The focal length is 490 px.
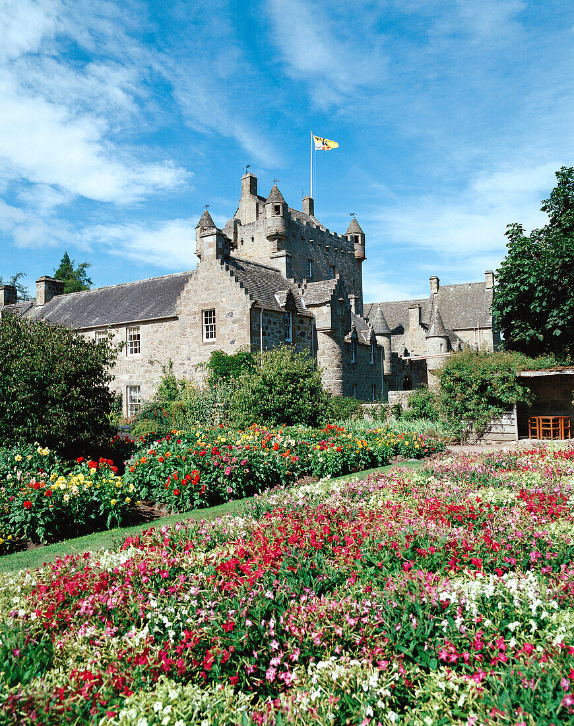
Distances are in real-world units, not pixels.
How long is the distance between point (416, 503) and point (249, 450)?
4.71 metres

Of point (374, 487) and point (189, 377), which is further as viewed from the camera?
point (189, 377)

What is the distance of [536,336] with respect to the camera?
23234 millimetres

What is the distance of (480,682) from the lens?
2941mm

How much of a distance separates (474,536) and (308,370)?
12.1m

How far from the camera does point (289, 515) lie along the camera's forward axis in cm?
614

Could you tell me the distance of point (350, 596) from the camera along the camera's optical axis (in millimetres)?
3898

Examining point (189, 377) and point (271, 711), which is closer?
point (271, 711)

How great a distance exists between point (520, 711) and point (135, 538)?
410 centimetres

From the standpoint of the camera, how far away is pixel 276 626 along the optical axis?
12.1 feet

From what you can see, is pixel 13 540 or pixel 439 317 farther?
pixel 439 317

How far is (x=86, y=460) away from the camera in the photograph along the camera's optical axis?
409 inches

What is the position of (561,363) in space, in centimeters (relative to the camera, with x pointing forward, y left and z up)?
(2116, -1197, -4)

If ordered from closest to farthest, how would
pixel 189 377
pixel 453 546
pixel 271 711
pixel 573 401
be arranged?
pixel 271 711, pixel 453 546, pixel 573 401, pixel 189 377

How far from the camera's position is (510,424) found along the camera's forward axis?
708 inches

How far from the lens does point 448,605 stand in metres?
3.72

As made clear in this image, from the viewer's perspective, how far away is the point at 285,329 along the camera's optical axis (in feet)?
77.2

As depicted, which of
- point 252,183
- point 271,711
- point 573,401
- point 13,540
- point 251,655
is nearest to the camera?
point 271,711

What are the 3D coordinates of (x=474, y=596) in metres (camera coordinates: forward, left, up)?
(3.68, -1.42, -1.77)

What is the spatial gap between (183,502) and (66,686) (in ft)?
18.9

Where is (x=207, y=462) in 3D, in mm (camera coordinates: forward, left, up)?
(9508, 1556, -1956)

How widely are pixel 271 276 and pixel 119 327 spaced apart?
8.53 m

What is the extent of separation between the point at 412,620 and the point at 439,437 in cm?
1401
